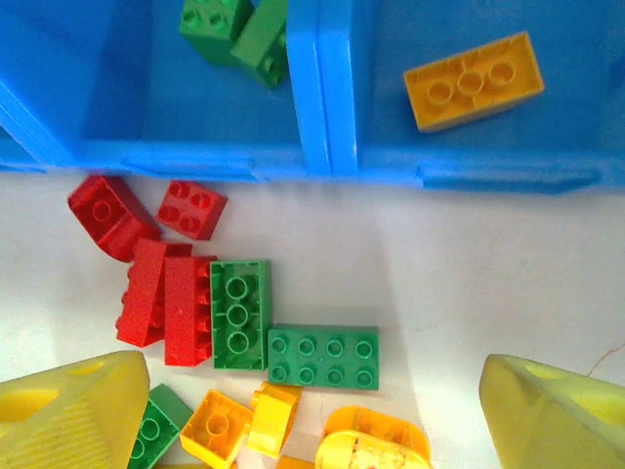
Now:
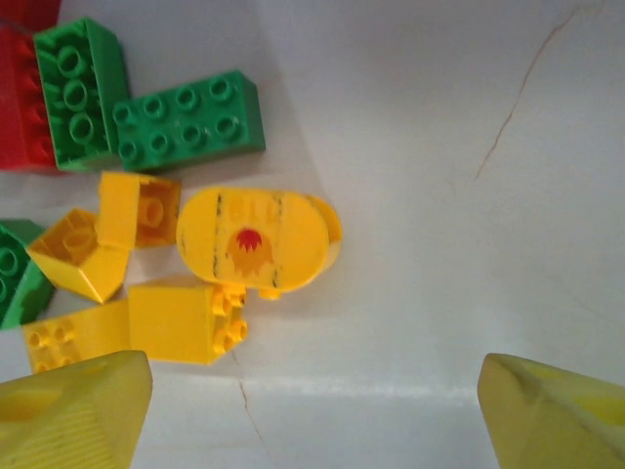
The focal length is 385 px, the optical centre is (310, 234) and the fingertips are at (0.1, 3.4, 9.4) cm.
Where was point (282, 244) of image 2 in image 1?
out of view
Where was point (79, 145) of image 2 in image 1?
[234, 353]
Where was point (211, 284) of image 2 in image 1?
out of view
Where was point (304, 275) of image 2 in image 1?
out of view
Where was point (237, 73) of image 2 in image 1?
[376, 336]
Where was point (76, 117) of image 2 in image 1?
[234, 331]
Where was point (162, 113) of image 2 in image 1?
[312, 353]
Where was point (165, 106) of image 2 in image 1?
[315, 346]
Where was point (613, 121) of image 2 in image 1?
out of view
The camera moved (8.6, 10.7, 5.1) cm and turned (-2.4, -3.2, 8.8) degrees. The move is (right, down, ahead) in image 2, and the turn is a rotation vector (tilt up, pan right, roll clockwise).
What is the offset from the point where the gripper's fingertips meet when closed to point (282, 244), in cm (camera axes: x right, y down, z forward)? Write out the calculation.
In image 1: out of view, so can't triangulate
Depth ≈ 14.4 cm
Right of the camera = (x - centre x) × depth / focal length = (282 - 310) × 14.4 / 385 = -1.0 cm
Down from the camera = (y - centre y) × depth / focal length = (244 - 234) × 14.4 / 385 = 0.4 cm
From the fingertips = (right, down, depth) - fingertips = (-1.0, 0.4, 14.4) - (0.1, 3.4, 9.4) = (-1.1, -3.0, 5.0) cm
If I closed now, would that point be between the fingertips? no
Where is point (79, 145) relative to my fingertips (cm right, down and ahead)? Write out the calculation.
In image 1: (234, 353)
Lens distortion: small
Corrected for the turn = (234, 353) rotated by (2.4, 3.2, -8.8) degrees = (274, 343)
Disparity in y = 343 - 145 = 198 px
Pixels from centre = 343 - 234 = 109 px
Depth = (focal length × move down - pixels from centre × move ahead) / disparity = (385 × 10.7 - 109 × 5.1) / 198 = (4119.5 - 555.9) / 198 = 3563.6 / 198 = 18.0 cm
Right of the camera = (x - centre x) × depth / focal length = (79 - 310) × 18.0 / 385 = -10.8 cm
Down from the camera = (y - centre y) × depth / focal length = (145 - 234) × 18.0 / 385 = -4.2 cm
From the fingertips = (right, down, depth) - fingertips = (-10.8, -4.2, 18.0) - (0.1, 3.4, 9.4) = (-10.9, -7.6, 8.6) cm
If I closed now, would that point be between the fingertips? no
